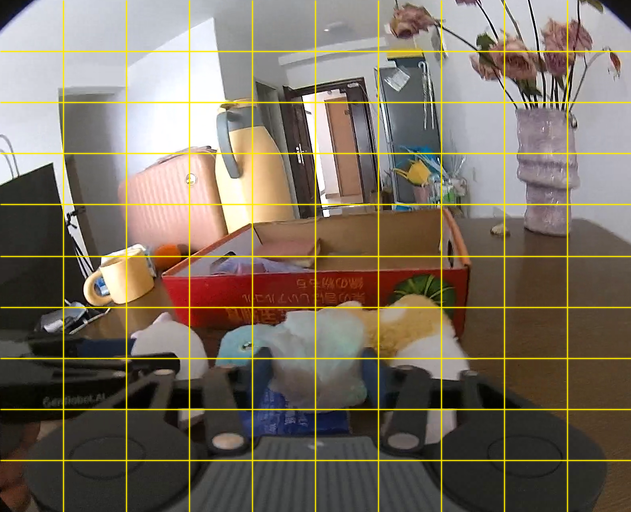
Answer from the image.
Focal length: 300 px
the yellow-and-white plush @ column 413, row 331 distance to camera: 17.9 cm
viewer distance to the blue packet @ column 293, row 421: 15.6 cm
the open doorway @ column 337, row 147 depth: 489.8 cm
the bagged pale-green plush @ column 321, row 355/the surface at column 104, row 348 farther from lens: the surface at column 104, row 348
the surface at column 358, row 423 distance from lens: 17.6 cm
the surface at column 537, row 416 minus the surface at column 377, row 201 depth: -399.2 cm
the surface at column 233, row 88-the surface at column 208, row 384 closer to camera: the surface at column 208, row 384
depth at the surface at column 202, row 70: 249.5 cm
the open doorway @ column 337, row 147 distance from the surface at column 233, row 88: 248.6 cm
